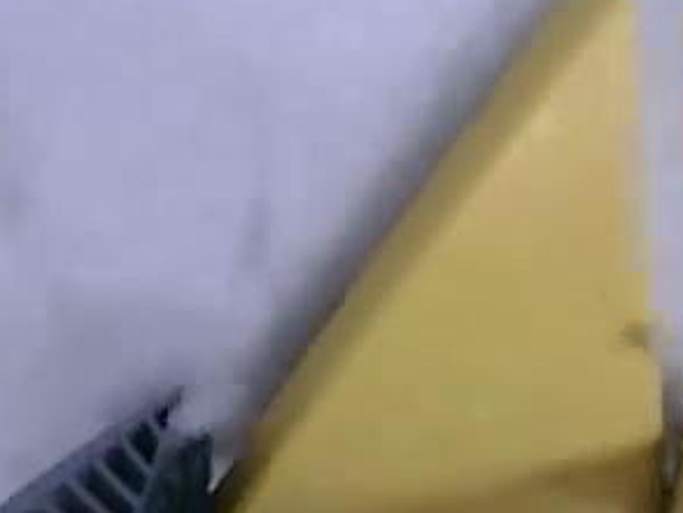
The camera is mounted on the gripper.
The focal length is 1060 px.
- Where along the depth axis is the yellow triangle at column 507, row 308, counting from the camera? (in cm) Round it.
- approx. 12 cm
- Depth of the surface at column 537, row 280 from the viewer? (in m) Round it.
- approx. 0.12 m
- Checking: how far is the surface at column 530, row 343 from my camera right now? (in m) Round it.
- approx. 0.12 m
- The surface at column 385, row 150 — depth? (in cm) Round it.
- approx. 11 cm
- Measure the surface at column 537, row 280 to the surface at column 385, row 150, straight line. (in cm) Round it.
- approx. 2 cm
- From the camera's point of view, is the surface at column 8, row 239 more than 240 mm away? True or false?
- false
